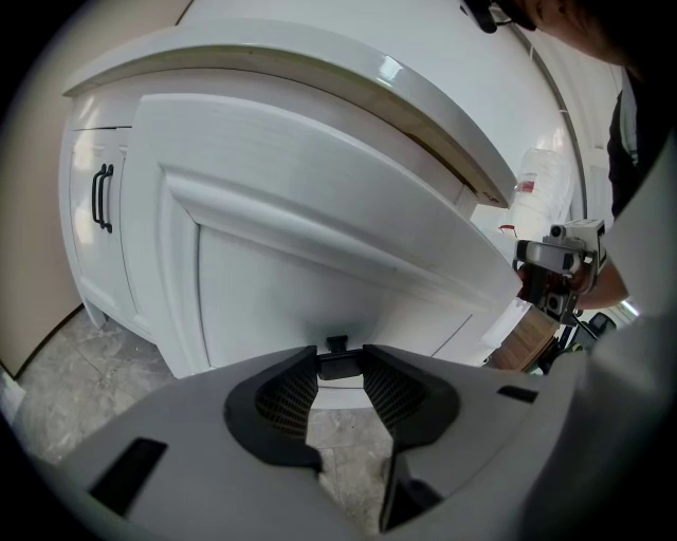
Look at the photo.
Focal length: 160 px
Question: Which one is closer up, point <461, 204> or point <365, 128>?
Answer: Point <365, 128>.

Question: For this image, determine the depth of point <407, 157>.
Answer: 0.16 m.

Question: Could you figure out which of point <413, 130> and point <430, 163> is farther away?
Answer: Point <430, 163>.

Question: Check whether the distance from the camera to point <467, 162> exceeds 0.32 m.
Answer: No.

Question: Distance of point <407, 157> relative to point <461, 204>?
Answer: 0.12 m.

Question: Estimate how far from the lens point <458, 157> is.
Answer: 0.15 m.

